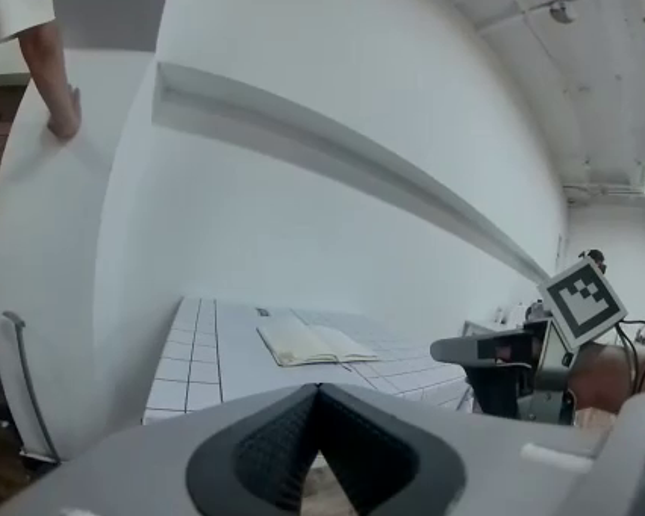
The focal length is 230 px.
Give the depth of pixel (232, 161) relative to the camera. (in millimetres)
About 747 mm from the camera.

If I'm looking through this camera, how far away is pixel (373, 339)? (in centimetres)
Roughly 73.7 cm from the viewpoint.

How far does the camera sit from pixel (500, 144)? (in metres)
Around 1.321 m.

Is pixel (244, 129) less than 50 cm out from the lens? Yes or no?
No

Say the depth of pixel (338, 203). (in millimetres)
948 mm from the camera.

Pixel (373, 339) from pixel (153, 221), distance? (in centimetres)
Roughly 84.2 cm.

